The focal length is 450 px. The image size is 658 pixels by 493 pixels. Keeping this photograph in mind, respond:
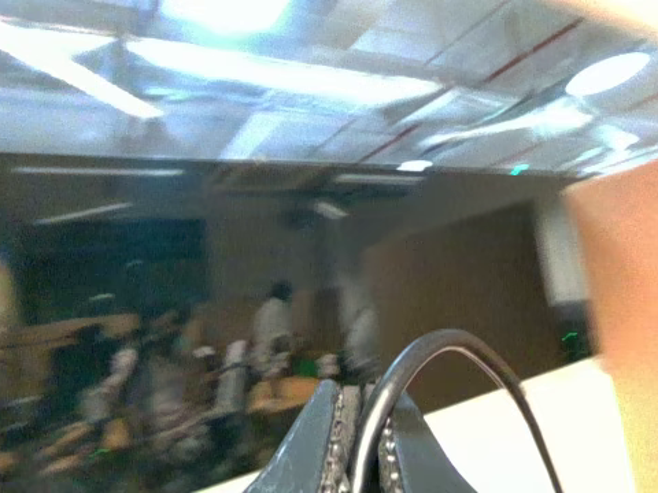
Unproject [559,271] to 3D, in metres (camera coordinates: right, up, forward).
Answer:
(0.638, -0.070, 1.183)

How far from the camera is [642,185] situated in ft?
2.982

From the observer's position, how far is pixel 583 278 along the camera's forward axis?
1.057m

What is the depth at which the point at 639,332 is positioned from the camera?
3.016 ft

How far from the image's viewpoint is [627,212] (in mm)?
935

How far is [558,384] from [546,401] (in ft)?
0.236

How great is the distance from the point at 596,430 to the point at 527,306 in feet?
1.213

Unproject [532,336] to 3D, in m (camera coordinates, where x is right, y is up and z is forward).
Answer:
(0.530, -0.234, 1.121)

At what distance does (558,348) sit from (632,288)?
0.257 metres

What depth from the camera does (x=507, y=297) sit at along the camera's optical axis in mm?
1188

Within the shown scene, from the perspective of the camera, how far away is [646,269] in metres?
0.906

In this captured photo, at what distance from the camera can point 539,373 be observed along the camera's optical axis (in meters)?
1.054

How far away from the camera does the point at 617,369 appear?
37.50 inches

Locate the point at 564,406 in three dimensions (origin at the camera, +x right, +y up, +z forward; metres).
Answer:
(0.476, -0.323, 0.862)

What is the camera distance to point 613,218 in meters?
0.959

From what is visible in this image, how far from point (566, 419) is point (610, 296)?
0.309 meters
